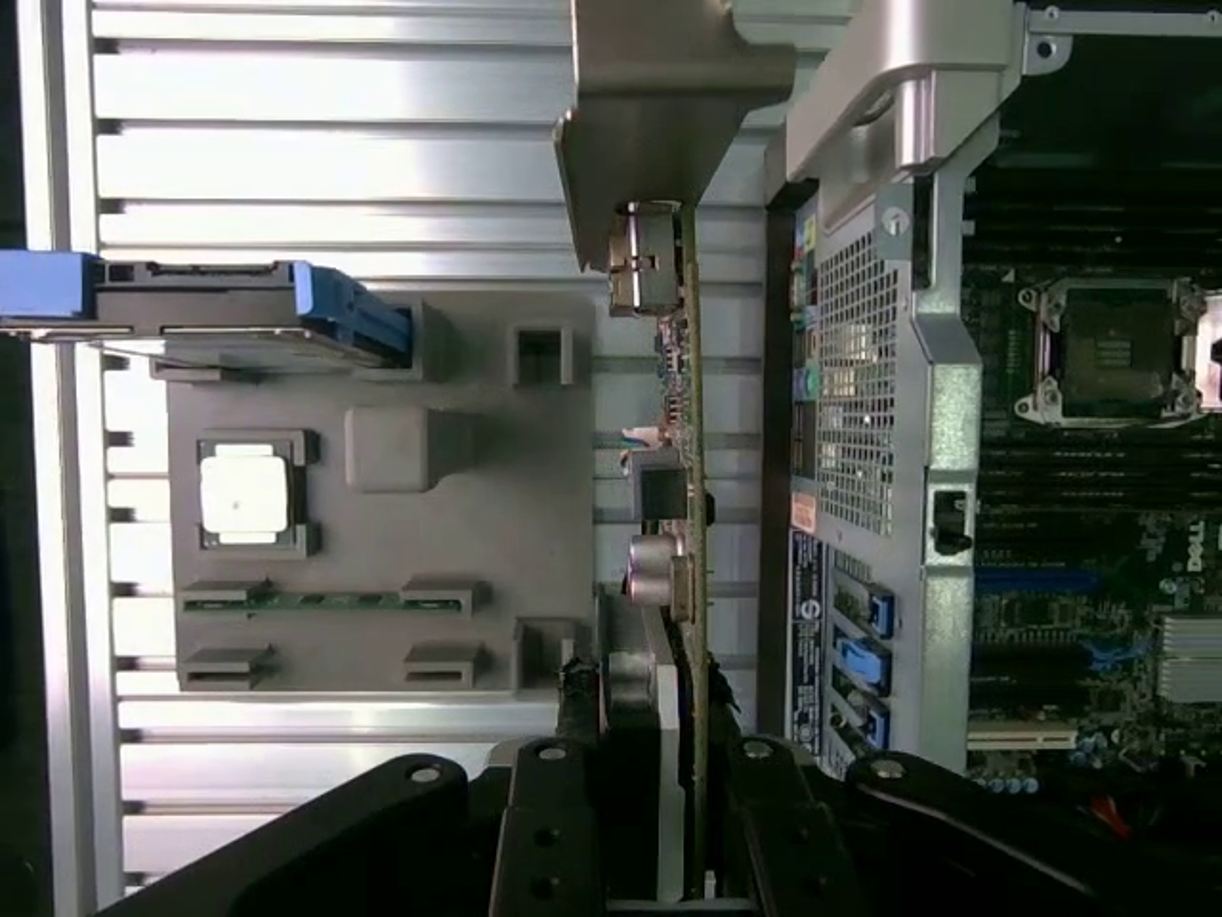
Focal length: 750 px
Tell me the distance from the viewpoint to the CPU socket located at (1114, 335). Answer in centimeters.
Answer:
The depth is 37.9 cm.
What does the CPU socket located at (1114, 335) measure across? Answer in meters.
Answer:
Approximately 0.083 m.
